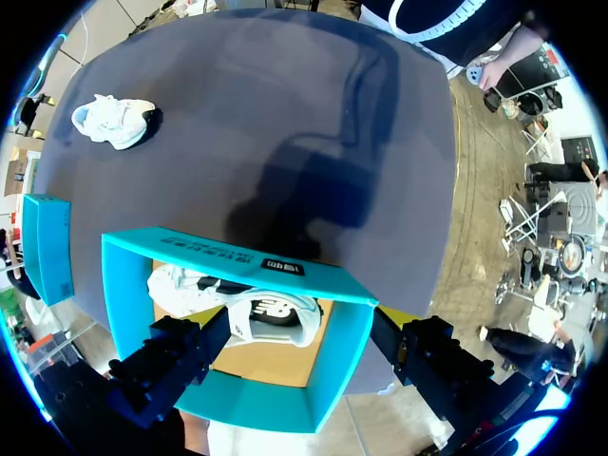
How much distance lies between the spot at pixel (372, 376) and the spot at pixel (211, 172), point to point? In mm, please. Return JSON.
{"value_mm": 569}
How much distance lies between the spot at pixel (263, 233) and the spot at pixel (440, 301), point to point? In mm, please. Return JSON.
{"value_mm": 1564}
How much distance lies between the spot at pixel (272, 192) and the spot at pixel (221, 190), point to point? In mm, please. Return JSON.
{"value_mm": 88}
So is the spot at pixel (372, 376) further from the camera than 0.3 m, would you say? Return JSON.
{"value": true}
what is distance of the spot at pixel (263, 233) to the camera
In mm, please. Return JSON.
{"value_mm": 329}
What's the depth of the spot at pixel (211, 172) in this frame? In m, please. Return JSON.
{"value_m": 0.314}
